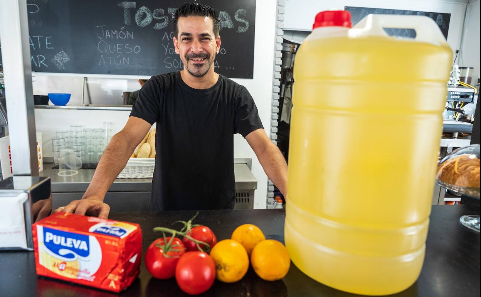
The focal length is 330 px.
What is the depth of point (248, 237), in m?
0.741
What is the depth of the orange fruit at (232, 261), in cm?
64.4
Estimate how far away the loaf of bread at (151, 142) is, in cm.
260.5
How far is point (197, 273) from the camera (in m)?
0.609
